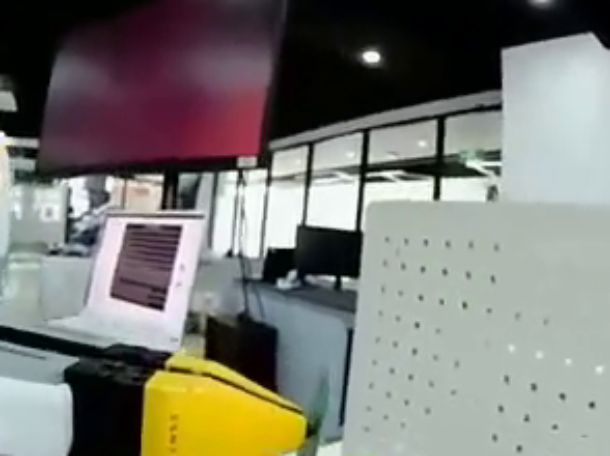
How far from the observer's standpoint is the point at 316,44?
3.67m

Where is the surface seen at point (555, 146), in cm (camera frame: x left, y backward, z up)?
(-154.7, -239.2, 54.5)

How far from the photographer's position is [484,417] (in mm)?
316

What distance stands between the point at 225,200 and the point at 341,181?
1877 mm

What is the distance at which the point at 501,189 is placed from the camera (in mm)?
2655

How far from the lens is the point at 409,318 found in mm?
402

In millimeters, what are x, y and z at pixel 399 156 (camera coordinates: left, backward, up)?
(-970, -4438, 751)

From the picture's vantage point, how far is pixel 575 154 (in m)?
2.28

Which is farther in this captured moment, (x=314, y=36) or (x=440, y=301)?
(x=314, y=36)

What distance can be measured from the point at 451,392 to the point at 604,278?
0.555 ft

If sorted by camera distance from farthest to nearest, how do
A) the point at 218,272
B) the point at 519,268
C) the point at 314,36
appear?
the point at 218,272, the point at 314,36, the point at 519,268

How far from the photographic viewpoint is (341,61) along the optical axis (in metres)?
3.90

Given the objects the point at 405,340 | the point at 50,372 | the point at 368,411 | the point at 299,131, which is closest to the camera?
the point at 50,372

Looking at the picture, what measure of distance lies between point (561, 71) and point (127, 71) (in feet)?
8.77

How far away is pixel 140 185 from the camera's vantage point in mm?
4574

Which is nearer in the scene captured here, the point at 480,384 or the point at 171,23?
the point at 480,384

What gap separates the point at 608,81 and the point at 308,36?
7.950ft

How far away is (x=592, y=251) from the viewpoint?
0.852ft

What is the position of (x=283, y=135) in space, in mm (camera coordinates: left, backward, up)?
(291, -5756, 1232)

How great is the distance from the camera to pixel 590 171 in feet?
7.24

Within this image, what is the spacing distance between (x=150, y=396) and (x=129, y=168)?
2.205 feet

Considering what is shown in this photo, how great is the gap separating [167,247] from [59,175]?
0.971ft

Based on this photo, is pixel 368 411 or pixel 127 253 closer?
pixel 368 411
